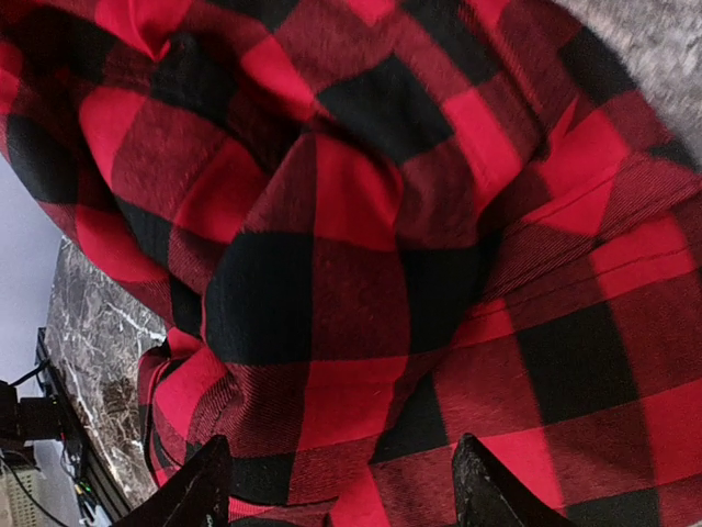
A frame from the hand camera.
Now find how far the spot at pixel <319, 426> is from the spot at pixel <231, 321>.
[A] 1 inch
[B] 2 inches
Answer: B
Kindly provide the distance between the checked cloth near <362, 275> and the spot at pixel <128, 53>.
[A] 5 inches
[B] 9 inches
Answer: A
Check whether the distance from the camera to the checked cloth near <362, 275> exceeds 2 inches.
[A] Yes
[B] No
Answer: A
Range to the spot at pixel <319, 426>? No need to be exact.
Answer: 5 inches
